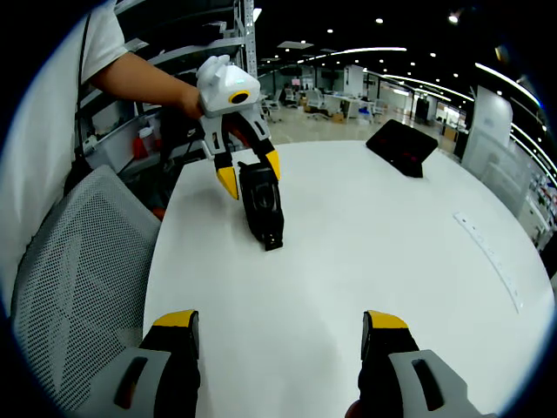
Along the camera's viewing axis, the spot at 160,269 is 8.3 in out.
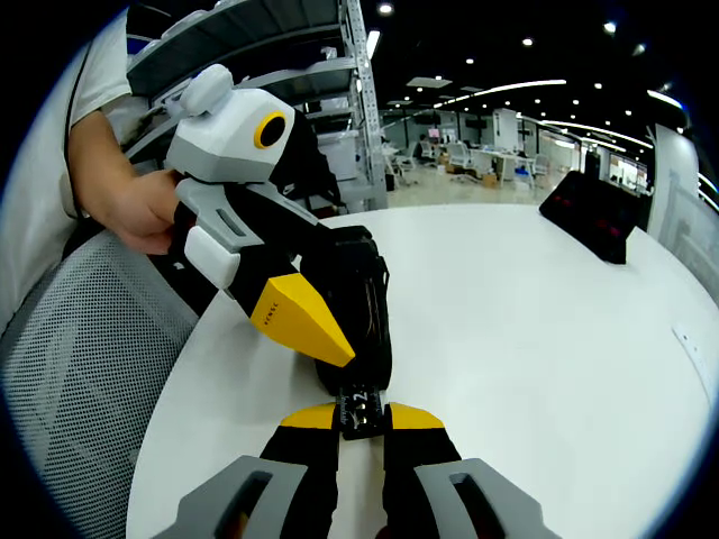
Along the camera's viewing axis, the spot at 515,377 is 5.1 in out.
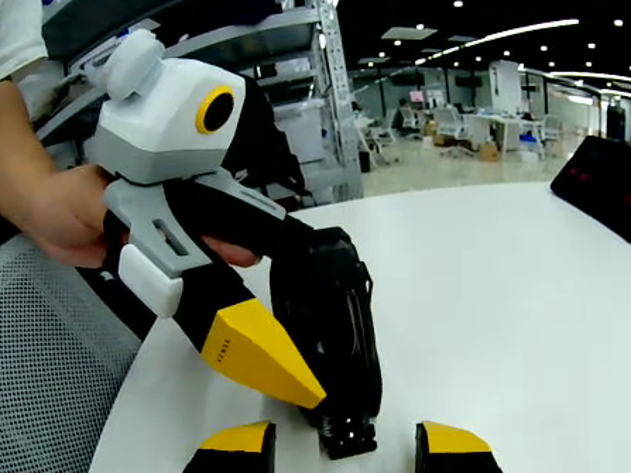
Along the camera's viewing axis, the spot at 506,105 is 173.0 in out.
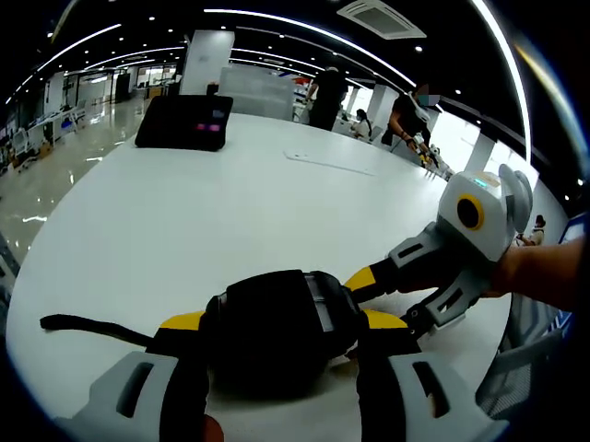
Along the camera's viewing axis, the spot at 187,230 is 8.2 in out.
